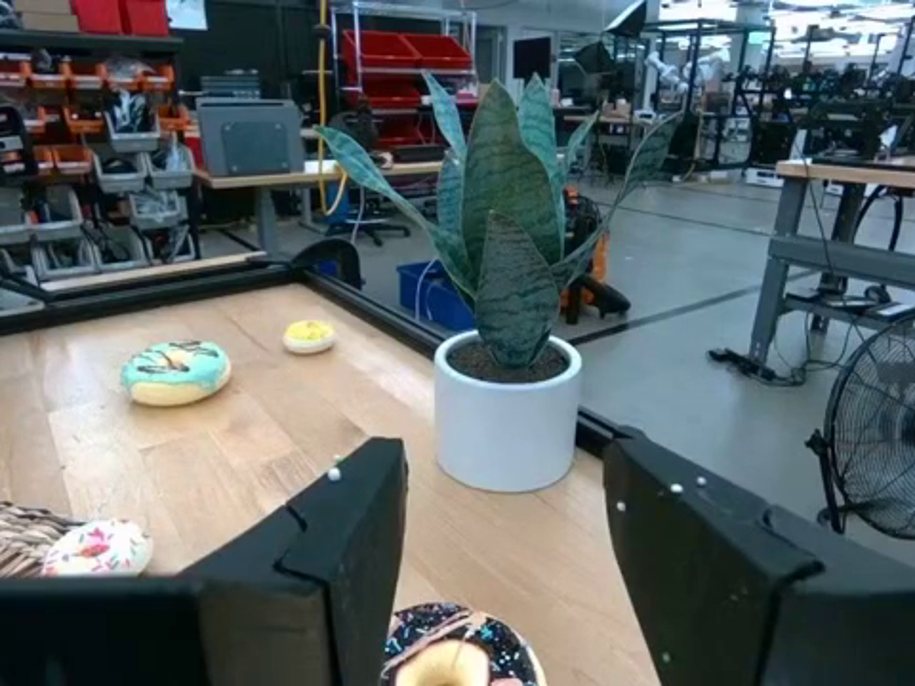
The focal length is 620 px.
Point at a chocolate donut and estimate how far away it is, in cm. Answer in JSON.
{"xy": [452, 646], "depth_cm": 24.3}
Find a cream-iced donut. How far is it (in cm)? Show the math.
Location: (105, 549)
Edge pixels: (50, 547), (151, 547)
Size in pixels = 151 - 50 = 101 px
True size ~ 4.8 cm
Depth = focal length * true size / size in pixels = 620 * 4.8 / 101 = 29.5 cm
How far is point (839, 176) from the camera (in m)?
2.103
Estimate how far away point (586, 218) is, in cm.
287.3
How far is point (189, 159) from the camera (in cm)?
225.0
